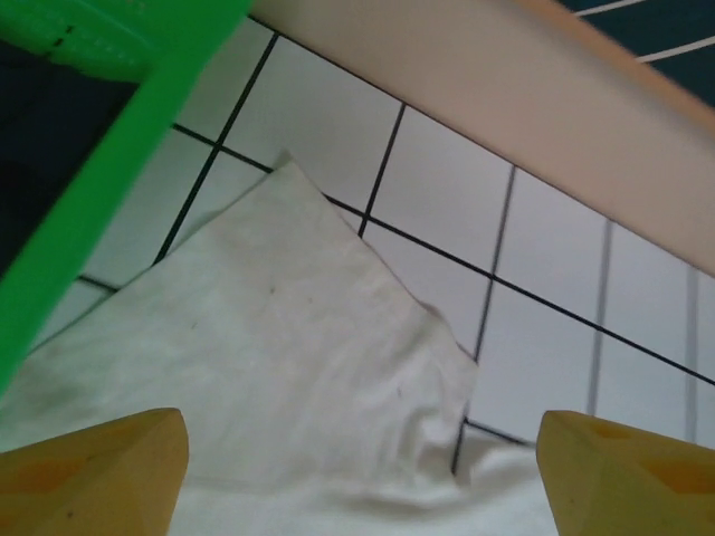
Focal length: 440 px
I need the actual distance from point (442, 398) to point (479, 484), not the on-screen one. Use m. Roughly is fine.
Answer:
0.06 m
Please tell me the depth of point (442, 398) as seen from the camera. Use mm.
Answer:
270 mm
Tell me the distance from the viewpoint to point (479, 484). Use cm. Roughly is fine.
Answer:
26 cm
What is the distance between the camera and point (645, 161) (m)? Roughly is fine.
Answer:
0.30 m
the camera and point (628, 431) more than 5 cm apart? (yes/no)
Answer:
yes
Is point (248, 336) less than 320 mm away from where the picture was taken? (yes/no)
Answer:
yes
